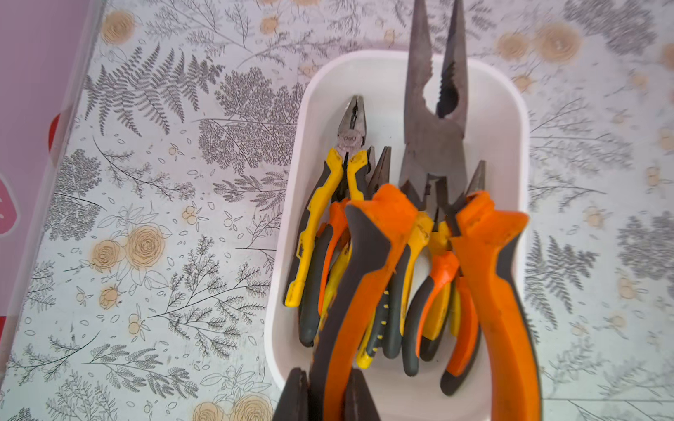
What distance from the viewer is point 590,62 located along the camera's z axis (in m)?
0.274

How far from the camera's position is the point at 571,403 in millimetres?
217

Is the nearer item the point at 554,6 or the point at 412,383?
the point at 412,383

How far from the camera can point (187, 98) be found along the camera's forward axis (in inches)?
11.69

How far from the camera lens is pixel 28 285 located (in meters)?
0.269

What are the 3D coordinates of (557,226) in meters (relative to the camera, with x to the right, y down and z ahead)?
(0.194, 0.014, 0.244)

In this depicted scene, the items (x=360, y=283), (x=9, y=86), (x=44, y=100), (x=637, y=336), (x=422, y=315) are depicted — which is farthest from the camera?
(x=44, y=100)

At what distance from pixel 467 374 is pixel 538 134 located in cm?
21.2

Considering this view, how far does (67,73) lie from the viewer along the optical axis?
319 millimetres

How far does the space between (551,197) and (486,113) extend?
99 mm

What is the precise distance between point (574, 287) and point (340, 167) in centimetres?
22.0

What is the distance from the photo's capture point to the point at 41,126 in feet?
0.976

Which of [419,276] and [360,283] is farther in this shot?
[419,276]

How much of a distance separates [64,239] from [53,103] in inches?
5.73

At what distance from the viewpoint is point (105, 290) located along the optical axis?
0.262m

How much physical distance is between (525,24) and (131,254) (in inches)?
17.56

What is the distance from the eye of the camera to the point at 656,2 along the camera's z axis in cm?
28.1

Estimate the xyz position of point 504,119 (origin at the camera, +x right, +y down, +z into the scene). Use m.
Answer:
(0.126, -0.063, 0.210)

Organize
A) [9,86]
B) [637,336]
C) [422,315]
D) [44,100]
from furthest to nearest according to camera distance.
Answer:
[44,100] → [9,86] → [637,336] → [422,315]

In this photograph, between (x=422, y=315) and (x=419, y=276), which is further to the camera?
(x=419, y=276)

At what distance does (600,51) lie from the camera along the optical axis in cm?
27.5

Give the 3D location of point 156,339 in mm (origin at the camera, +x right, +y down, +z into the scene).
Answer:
(-166, 111, 250)

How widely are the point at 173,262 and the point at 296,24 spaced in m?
0.263
